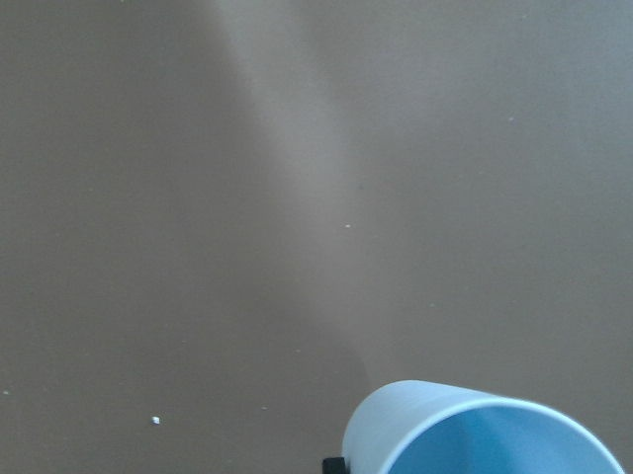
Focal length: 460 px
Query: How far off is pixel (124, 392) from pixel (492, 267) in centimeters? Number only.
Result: 20.1
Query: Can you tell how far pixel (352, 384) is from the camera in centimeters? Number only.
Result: 23.5
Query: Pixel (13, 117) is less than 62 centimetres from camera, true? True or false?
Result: True.
